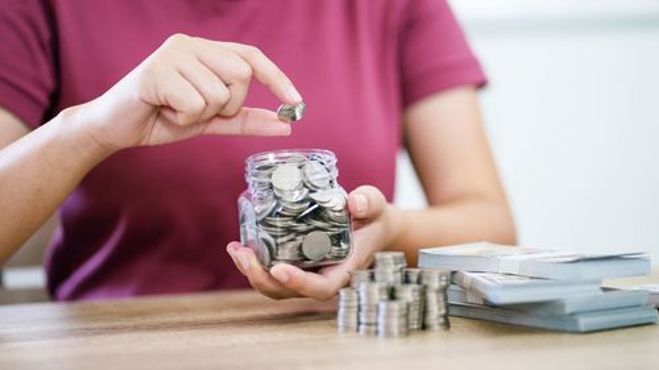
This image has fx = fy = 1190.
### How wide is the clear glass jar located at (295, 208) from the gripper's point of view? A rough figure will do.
about 8cm

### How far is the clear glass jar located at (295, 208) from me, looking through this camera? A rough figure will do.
about 83cm

